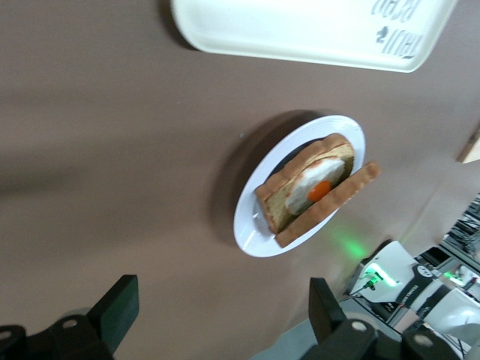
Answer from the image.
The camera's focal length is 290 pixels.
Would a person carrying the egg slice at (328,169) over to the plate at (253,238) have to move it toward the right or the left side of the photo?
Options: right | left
left

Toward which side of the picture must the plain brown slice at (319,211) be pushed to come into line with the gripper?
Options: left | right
left

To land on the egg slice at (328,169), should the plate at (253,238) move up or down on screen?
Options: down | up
up

